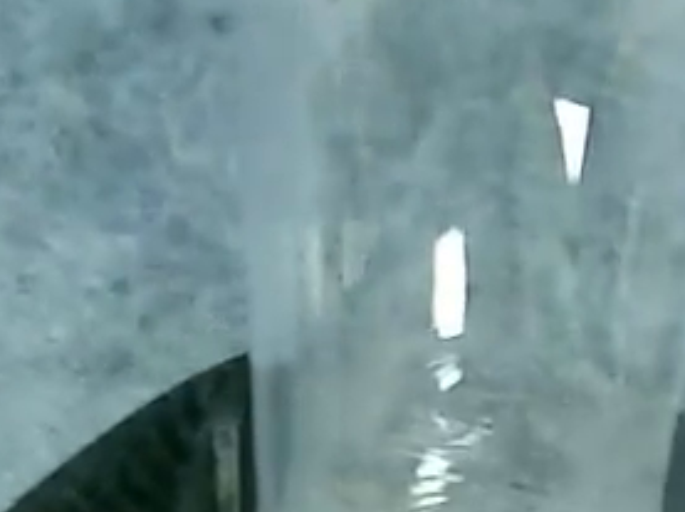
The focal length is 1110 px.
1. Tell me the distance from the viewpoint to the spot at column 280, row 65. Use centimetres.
10.9
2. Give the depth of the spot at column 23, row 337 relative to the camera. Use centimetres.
13.0
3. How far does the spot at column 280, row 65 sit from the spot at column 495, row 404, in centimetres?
4.3
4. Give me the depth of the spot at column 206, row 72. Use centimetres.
11.2
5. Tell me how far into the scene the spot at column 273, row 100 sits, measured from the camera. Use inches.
4.4
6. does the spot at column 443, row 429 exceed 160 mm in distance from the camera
no
